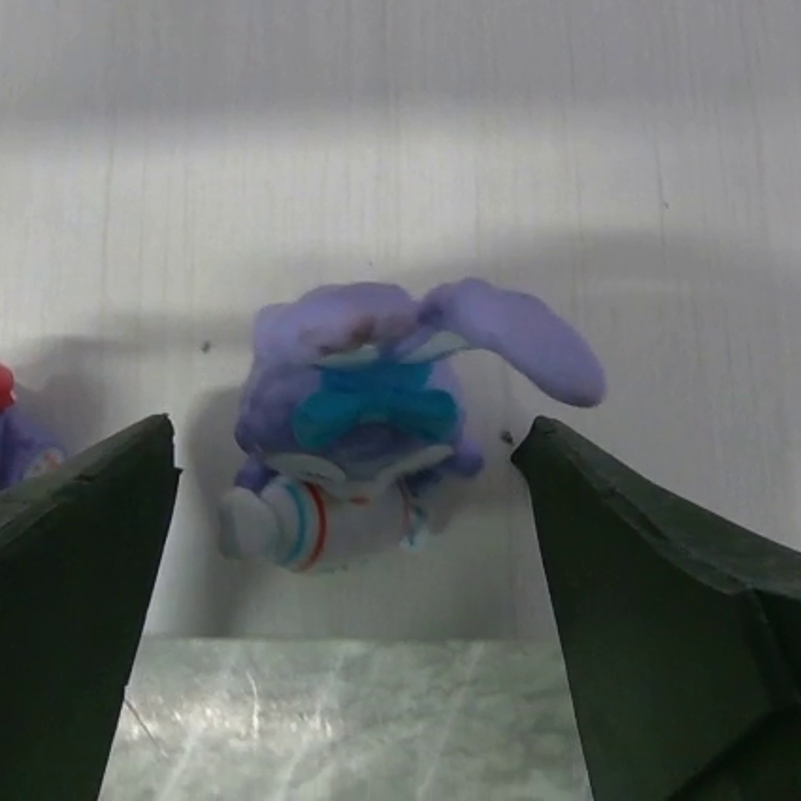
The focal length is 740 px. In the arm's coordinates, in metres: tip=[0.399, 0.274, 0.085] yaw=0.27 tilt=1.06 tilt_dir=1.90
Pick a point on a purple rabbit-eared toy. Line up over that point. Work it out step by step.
Purple rabbit-eared toy: pixel (351, 404)
Going straight down, the gripper lands at: (349, 436)
Offset right in the picture ≈ 0.007 m
Offset up in the picture ≈ 0.002 m
Picture right, in the arm's axes = (cos(yaw), sin(yaw)) = (cos(0.27), sin(0.27)) = (0.964, 0.267)
Picture up, in the arm's axes = (-sin(yaw), cos(yaw)) = (-0.267, 0.964)
Move = offset right × picture right + offset up × picture up = 0.007 × (0.964, 0.267) + 0.002 × (-0.267, 0.964) = (0.006, 0.004) m
New position = tip + move = (0.399, 0.274) + (0.006, 0.004) = (0.405, 0.278) m
Length of the move = √(0.006² + 0.004²) = 0.007 m
Lined up before moving (within 0.02 m)? 0.007 < 0.02, so yes
